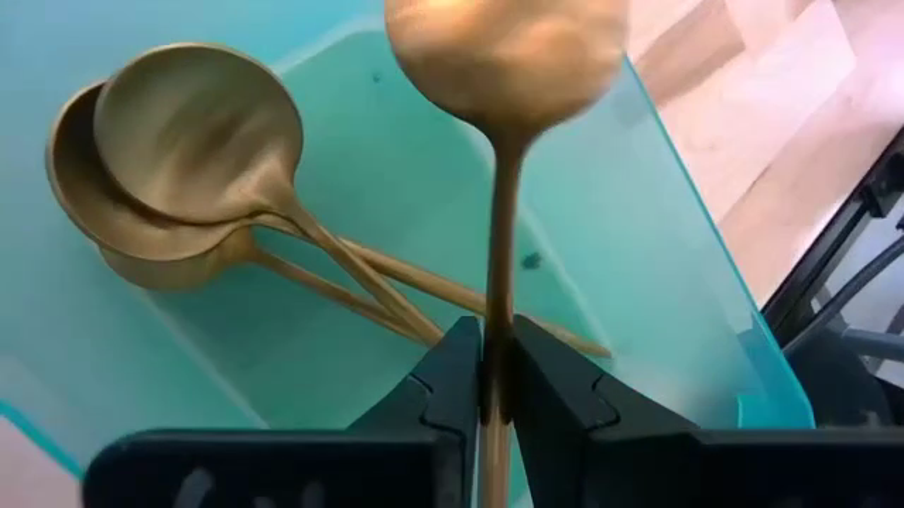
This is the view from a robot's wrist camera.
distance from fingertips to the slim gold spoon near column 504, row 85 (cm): 5.8
